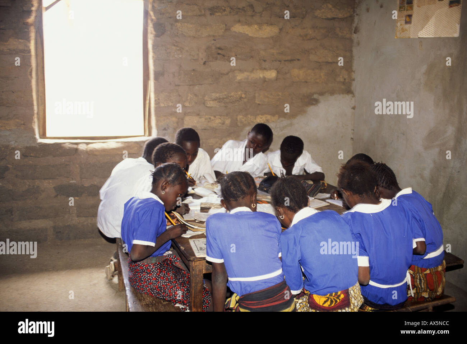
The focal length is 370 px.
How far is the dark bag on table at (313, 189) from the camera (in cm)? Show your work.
Opposite edges: (302, 184), (327, 184)
True span ≈ 21.5 cm
Span in the image = 327 − 302 = 25 px
Distance from the camera = focal length × true span ÷ span in the image = 370 × 21.5 ÷ 25 = 318.2 cm
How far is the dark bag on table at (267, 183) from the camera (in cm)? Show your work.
Opposite edges: (273, 175), (261, 191)
True span ≈ 17.5 cm
Span in the image = √((273 − 261)² + (191 − 175)²) = 20 px
Distance from the camera = focal length × true span ÷ span in the image = 370 × 17.5 ÷ 20 = 323.8 cm
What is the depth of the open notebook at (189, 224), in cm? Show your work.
Opposite edges: (171, 211), (205, 230)
True span ≈ 25.0 cm
Span in the image = √((205 − 171)² + (230 − 211)²) = 39 px
Distance from the camera = focal length × true span ÷ span in the image = 370 × 25.0 ÷ 39 = 237.2 cm
